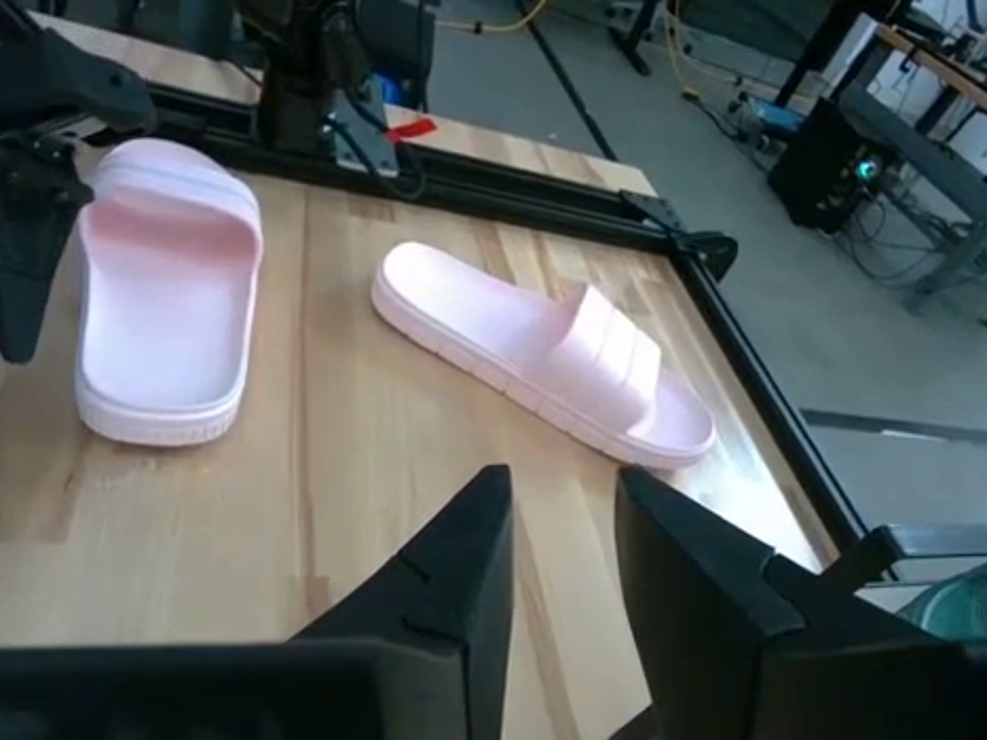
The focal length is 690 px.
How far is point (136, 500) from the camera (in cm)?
31.4
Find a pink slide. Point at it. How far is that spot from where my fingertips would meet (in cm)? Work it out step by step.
Where the fingertips would meet: pixel (582, 493), depth: about 10.9 cm
Pink slide: pixel (563, 356), depth: about 42.2 cm
Forward = object depth - fingertip depth = 42.2 - 10.9 = 31.3 cm
Right of the fingertips: about 1.9 cm
Down from the fingertips: about -3.0 cm
Straight-line distance = sqrt(forward^2 + right^2 + down^2) = sqrt(31.3^2 + 1.9^2 + (-3.0)^2) = 31.5 cm
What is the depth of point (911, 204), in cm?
336.6
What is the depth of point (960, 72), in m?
3.03
